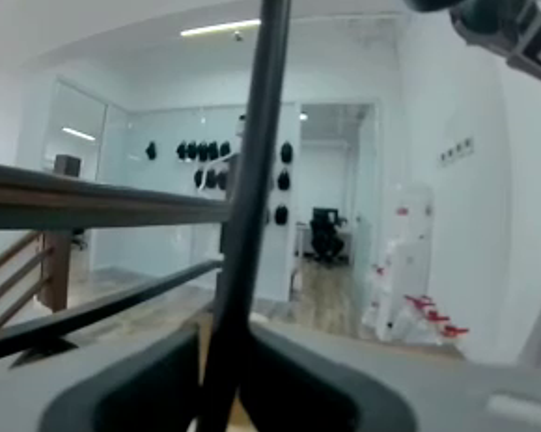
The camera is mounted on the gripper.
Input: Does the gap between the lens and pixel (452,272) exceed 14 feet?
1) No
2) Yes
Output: 1
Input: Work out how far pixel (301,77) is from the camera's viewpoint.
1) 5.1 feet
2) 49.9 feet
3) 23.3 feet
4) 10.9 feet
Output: 4
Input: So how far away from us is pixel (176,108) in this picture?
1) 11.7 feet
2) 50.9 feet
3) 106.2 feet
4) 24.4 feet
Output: 1
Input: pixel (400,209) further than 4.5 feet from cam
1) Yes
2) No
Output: 1
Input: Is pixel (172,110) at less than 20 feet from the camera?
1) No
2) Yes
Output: 2
